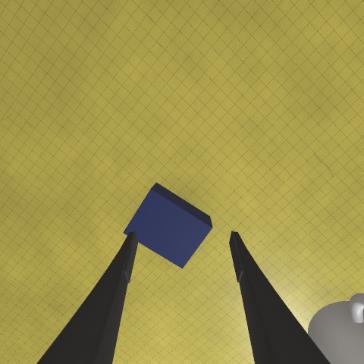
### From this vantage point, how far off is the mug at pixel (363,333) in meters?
0.164 meters

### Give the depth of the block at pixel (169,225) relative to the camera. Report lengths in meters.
0.162 meters

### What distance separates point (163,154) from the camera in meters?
0.176 meters

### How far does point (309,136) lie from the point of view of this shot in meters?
0.167 meters

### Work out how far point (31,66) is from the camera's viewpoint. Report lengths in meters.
0.168 meters

